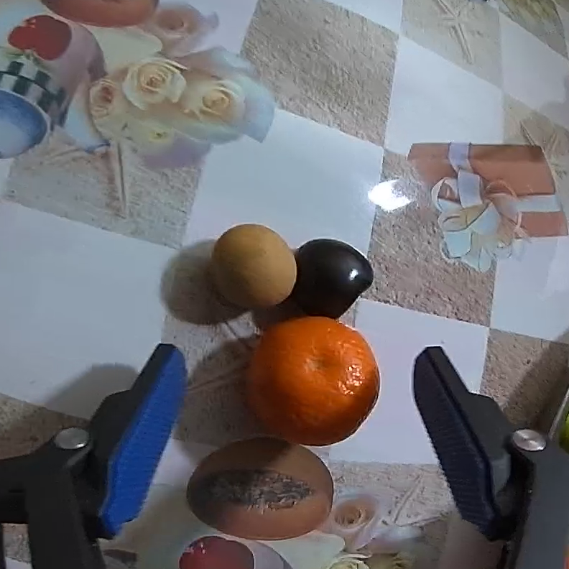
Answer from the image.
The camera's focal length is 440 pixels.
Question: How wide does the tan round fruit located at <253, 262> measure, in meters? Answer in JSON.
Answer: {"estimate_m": 0.025}

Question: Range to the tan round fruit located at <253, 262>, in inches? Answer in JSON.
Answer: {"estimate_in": 5.0}

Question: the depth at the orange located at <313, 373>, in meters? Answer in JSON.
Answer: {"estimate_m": 0.115}

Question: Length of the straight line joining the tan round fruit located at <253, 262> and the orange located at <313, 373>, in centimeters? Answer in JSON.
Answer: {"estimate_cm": 3.6}

